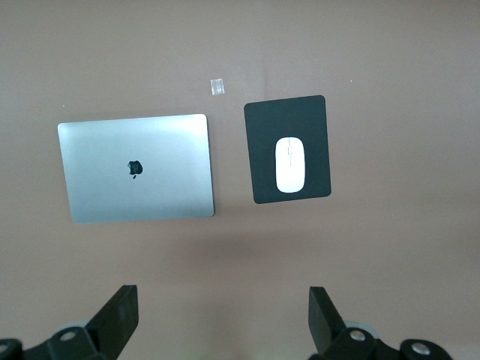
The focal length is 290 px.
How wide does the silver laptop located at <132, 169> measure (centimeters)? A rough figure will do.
21

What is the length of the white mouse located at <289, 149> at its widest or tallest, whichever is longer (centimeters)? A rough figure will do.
11

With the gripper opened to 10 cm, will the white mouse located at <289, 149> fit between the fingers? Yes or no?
Yes

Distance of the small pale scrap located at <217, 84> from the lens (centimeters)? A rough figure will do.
57

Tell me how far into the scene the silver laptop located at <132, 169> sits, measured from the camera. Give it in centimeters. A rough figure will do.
59

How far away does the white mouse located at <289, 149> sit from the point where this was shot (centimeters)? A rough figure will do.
59

